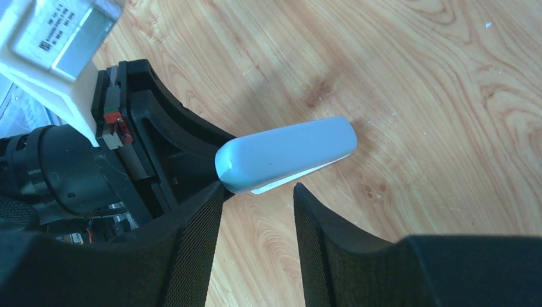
Measured from the camera, point x=393, y=48 is 8.0 in away.
Along the camera's viewing axis, point x=393, y=50 is 8.0 in out.
The camera depth at point x=271, y=251 is 10.2 in.
The camera sees point x=324, y=236 at a depth of 3.0 in.
